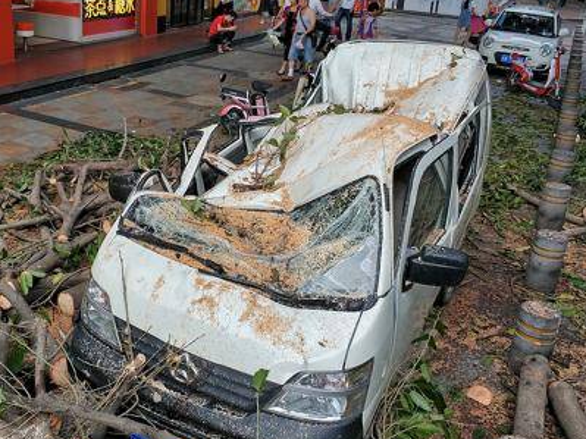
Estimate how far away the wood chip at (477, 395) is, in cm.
446.9
